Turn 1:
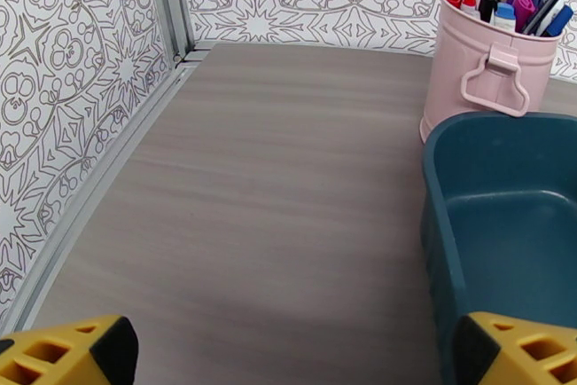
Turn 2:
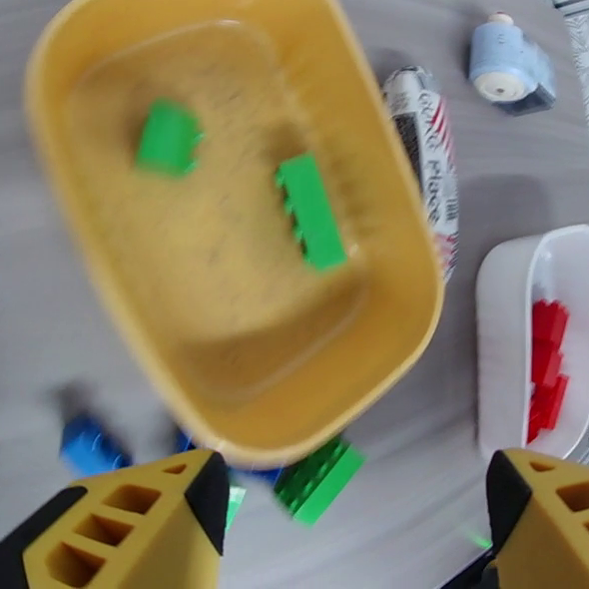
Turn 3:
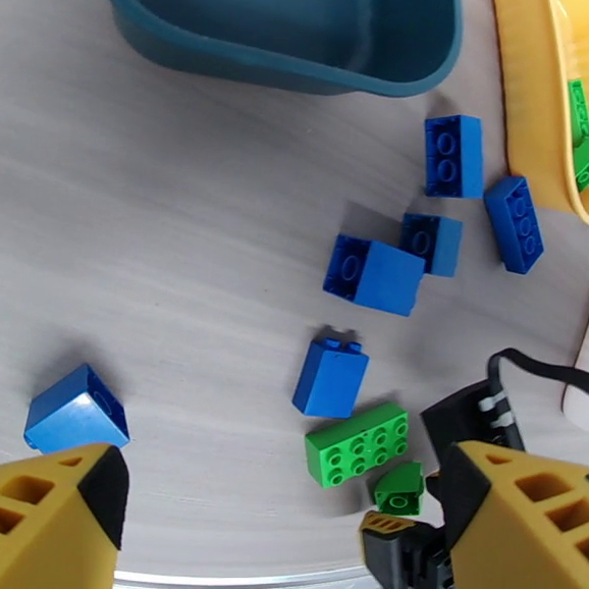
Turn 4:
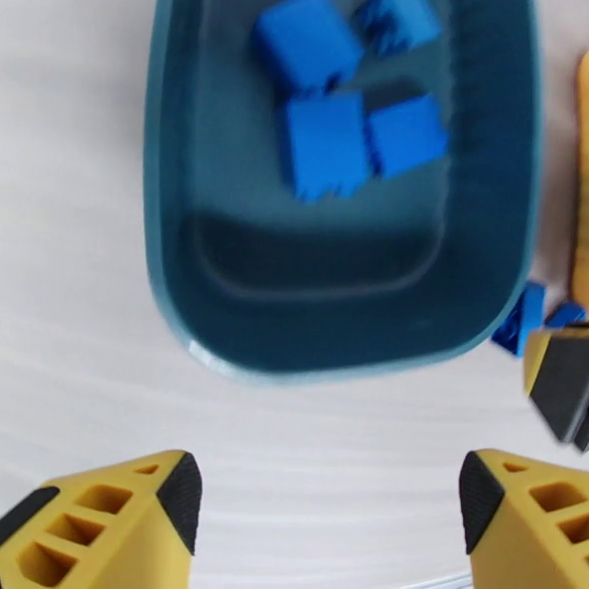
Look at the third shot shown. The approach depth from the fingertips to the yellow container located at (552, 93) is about 18.7 centimetres.
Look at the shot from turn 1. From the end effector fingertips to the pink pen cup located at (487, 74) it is 19.3 centimetres.
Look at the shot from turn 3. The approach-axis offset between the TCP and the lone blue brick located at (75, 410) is 5.7 centimetres.
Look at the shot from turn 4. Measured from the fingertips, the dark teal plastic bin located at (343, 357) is 7.9 centimetres away.
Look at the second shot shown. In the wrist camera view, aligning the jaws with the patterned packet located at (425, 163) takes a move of 5.2 centimetres to the right and 3.1 centimetres up.
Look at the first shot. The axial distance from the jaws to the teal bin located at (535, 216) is 12.0 centimetres.
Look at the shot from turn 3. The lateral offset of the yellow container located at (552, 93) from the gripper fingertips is 18.8 centimetres to the right.
